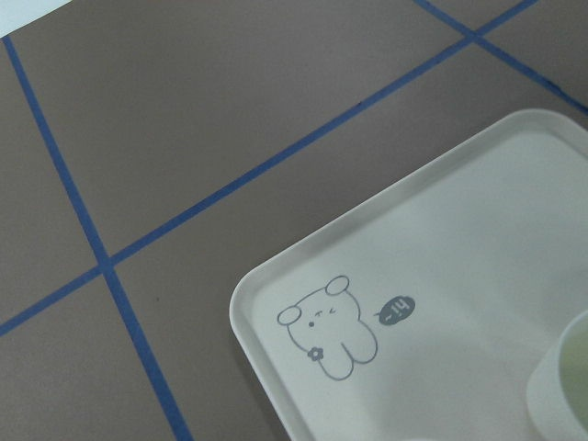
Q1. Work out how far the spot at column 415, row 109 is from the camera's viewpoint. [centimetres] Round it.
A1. Roughly 38 centimetres.

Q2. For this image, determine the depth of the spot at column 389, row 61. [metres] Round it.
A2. Looks like 0.42 metres.

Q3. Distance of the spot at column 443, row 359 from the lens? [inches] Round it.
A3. Close to 11 inches.

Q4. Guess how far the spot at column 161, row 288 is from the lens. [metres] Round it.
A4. The spot at column 161, row 288 sits about 0.34 metres away.

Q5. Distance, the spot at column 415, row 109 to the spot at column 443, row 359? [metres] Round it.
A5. That's roughly 0.22 metres.

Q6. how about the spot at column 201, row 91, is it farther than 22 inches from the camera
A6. No

